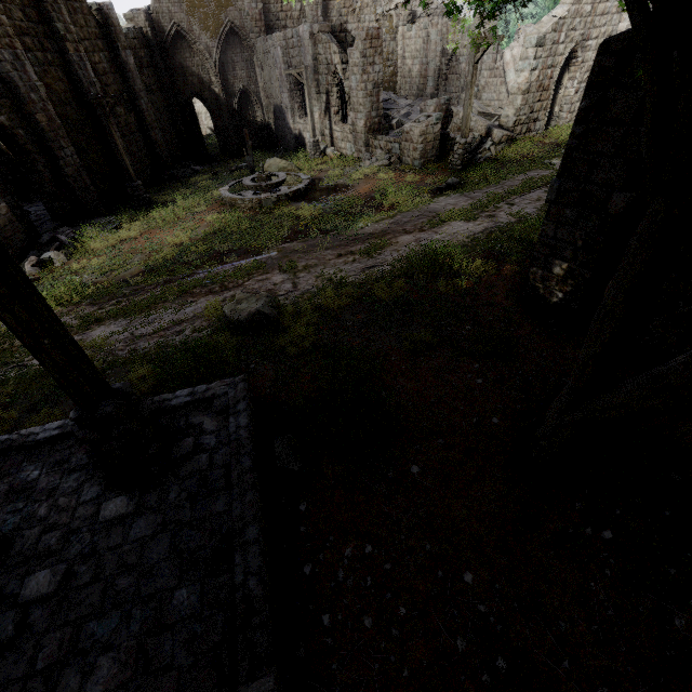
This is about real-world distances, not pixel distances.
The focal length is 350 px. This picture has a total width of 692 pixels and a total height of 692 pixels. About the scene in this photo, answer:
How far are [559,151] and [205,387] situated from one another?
19608 mm

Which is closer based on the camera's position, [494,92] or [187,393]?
[187,393]

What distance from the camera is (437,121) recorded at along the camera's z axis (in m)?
16.2

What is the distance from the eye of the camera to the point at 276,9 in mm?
26797

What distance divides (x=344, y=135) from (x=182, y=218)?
12.3m

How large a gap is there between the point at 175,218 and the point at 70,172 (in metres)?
5.60

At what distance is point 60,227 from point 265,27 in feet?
77.3

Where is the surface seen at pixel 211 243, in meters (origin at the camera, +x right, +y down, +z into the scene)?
(-4.91, -3.73, 12.62)

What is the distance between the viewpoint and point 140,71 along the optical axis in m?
22.1

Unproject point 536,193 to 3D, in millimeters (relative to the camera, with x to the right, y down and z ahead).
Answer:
(7209, -5780, 13070)

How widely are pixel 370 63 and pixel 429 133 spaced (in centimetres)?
542

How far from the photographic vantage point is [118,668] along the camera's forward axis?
3.26 m

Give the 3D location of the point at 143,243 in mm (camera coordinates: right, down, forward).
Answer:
(-7805, -3934, 13320)

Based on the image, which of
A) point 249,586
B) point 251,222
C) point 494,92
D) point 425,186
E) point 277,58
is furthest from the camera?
point 494,92

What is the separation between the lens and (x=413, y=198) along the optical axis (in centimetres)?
1383

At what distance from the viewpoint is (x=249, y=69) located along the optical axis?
2784 centimetres

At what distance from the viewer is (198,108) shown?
45.4 meters

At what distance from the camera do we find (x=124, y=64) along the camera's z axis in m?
20.1

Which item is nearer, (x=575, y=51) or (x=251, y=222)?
(x=251, y=222)

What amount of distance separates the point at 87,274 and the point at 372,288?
9778 mm

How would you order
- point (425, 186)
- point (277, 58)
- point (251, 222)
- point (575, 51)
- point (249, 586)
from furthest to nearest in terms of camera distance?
point (277, 58)
point (575, 51)
point (425, 186)
point (251, 222)
point (249, 586)

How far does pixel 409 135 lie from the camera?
1672 centimetres

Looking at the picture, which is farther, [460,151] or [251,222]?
[460,151]
